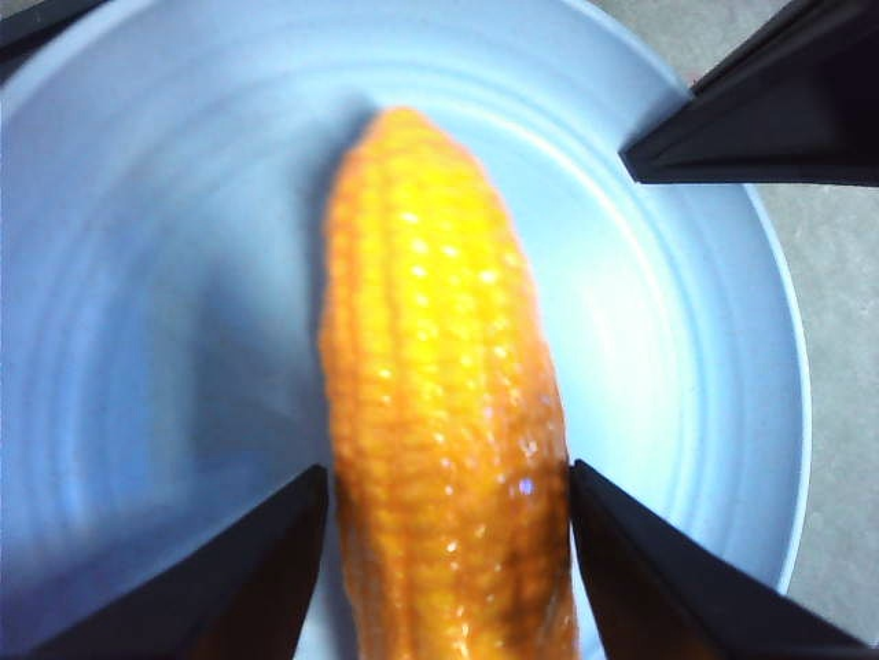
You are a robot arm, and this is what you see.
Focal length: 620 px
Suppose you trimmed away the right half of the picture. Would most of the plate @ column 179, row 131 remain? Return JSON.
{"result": "yes"}
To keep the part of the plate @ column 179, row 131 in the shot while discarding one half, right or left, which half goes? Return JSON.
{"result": "right"}
